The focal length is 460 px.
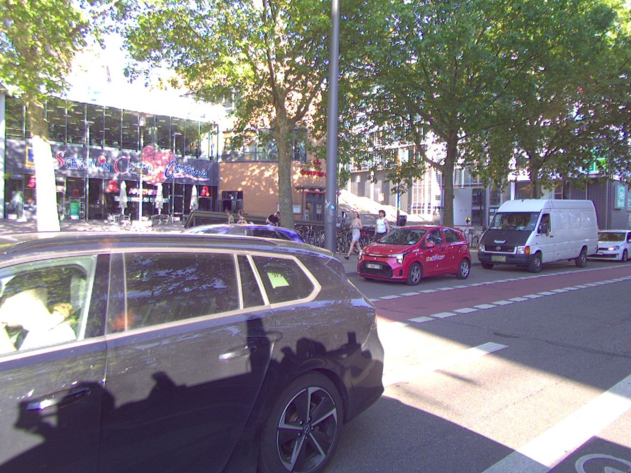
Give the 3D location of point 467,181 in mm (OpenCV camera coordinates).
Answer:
(23100, -8200, 72143)

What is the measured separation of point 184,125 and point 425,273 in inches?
1432

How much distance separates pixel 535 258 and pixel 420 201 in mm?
62656

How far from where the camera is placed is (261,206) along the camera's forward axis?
147 feet

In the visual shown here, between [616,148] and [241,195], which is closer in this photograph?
[616,148]

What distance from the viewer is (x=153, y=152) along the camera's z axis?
41397mm

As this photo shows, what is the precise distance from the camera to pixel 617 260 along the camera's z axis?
846 inches

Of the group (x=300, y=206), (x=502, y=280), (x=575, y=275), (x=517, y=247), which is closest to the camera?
(x=502, y=280)

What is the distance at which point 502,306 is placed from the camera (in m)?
8.81

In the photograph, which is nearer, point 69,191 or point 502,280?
point 502,280

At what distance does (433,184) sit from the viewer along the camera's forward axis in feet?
237

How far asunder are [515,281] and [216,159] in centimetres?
3746

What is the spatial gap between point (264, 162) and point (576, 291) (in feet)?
119

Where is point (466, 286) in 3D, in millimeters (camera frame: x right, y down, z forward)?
(3591, 1144, 11417)

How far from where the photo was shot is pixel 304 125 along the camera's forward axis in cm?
1843

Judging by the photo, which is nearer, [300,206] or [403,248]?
[403,248]

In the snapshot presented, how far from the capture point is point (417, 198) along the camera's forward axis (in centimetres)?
7762

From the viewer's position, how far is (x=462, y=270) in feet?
43.7

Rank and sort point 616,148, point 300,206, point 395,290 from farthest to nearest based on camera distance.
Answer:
1. point 300,206
2. point 616,148
3. point 395,290

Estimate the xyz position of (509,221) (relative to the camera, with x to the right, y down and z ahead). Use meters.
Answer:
(7.12, -0.56, 17.63)

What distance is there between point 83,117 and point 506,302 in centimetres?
3769

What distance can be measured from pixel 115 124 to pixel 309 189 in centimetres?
2161

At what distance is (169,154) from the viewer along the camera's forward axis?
42.4 m
